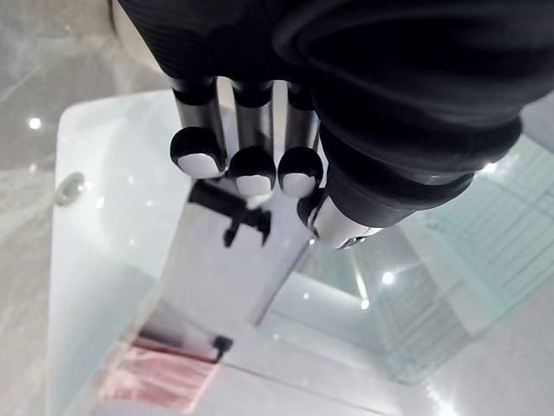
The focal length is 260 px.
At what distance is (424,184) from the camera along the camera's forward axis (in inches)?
2.94

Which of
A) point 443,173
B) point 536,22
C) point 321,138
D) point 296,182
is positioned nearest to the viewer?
point 536,22

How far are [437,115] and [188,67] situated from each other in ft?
0.256

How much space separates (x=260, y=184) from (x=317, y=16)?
3.01 inches

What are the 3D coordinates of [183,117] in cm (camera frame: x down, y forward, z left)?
(-3.9, 11.7, 4.0)

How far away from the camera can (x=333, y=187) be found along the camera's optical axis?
0.354 ft

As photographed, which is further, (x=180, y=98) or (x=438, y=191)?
(x=180, y=98)

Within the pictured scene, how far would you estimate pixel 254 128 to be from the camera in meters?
0.122

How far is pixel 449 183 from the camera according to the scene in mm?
75

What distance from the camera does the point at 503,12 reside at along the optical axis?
0.041 metres

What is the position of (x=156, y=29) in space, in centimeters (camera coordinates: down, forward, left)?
(-5.1, 7.7, 3.4)

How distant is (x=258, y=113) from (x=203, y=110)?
0.076 feet

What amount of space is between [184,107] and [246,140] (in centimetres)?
3.0

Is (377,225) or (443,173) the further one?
(377,225)

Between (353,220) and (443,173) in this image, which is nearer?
(443,173)

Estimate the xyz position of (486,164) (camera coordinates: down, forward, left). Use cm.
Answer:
(-1.0, 6.2, -5.0)

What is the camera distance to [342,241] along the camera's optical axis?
0.127m

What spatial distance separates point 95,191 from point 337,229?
53.9cm

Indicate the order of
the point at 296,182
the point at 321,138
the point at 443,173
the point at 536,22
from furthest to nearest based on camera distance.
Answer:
1. the point at 296,182
2. the point at 321,138
3. the point at 443,173
4. the point at 536,22

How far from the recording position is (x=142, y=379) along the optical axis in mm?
1014

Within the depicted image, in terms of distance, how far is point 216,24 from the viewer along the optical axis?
0.073 m

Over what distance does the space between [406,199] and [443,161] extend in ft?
0.065

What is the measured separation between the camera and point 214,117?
0.118 m
